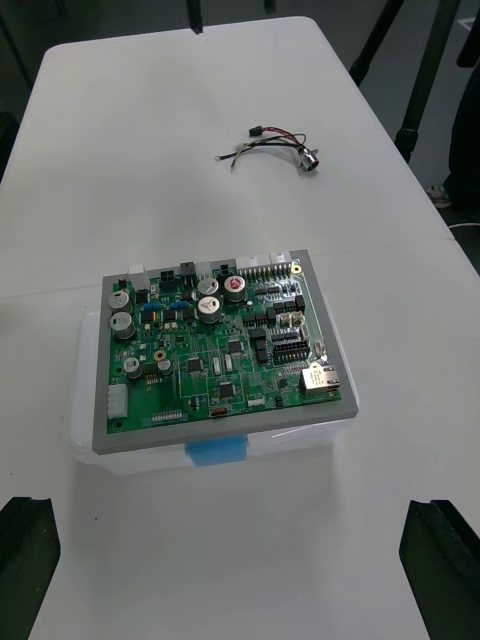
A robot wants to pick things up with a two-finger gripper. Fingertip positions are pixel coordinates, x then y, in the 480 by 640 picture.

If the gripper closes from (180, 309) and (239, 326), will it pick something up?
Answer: Yes

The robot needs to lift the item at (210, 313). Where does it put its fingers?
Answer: [[193, 275], [230, 334]]

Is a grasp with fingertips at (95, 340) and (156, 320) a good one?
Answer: Yes

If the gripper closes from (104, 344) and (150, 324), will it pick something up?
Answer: Yes

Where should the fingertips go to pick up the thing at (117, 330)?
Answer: [[92, 338], [157, 316]]

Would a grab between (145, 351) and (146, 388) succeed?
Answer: Yes

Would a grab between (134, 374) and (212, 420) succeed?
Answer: No

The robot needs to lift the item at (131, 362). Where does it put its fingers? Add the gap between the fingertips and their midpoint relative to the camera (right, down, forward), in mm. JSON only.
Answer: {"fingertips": [[149, 351], [149, 389]], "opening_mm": 32, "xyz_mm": [-65, 37, 301]}

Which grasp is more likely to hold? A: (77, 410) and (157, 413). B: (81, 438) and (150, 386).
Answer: A

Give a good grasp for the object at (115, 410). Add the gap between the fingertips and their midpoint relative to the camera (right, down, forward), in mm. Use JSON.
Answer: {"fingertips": [[94, 403], [142, 400]], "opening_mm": 35, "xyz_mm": [-85, 60, 289]}

